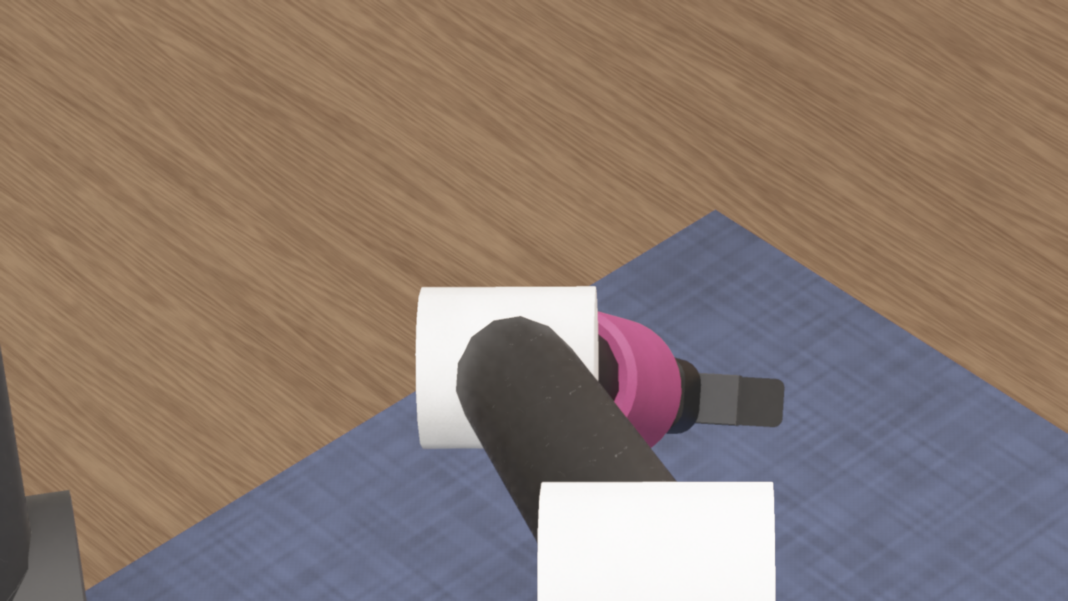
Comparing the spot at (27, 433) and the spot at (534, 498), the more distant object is the spot at (27, 433).
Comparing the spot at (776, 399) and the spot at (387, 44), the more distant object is the spot at (387, 44).
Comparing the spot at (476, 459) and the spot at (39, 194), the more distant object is the spot at (39, 194).
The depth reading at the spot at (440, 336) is 4.5 feet.
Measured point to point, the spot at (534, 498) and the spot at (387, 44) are 8.0 feet apart.
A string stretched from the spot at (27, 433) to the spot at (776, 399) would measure 5.6 feet.
